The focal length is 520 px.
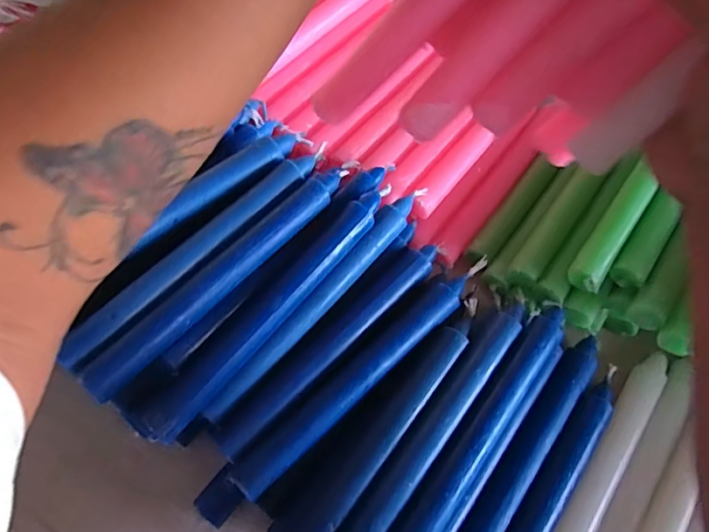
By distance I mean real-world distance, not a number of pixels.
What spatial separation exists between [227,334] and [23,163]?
17.2 centimetres

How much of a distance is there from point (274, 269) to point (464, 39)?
178mm

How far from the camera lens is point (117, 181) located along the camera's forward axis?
183 millimetres

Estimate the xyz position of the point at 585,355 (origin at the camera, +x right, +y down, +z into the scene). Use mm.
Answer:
(166, 65, 381)

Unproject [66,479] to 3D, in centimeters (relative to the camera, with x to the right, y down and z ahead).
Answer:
(-17.9, 13.3, 31.9)

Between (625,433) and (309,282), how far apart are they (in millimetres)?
237

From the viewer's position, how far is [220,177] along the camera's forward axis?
350 mm

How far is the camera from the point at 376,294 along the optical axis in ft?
1.197

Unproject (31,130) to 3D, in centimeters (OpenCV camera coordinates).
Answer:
(-10.5, -4.4, 16.6)

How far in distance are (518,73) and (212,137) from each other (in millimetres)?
135

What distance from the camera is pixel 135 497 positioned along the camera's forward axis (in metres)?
0.324

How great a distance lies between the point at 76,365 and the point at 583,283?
1.066ft

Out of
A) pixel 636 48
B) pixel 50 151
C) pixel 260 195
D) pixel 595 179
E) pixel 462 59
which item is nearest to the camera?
pixel 50 151

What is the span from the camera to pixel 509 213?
0.433 m

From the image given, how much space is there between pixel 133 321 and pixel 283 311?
9.0cm

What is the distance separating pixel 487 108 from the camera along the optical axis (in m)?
0.242

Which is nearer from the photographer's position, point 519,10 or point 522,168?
point 519,10

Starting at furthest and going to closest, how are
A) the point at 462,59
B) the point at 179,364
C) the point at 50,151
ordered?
1. the point at 179,364
2. the point at 462,59
3. the point at 50,151

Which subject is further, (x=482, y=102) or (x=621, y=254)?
(x=621, y=254)

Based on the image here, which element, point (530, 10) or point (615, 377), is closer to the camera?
point (530, 10)

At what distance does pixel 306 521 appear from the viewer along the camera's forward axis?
0.987 feet

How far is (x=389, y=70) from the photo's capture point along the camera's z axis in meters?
0.255

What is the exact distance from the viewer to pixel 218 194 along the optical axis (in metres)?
0.345
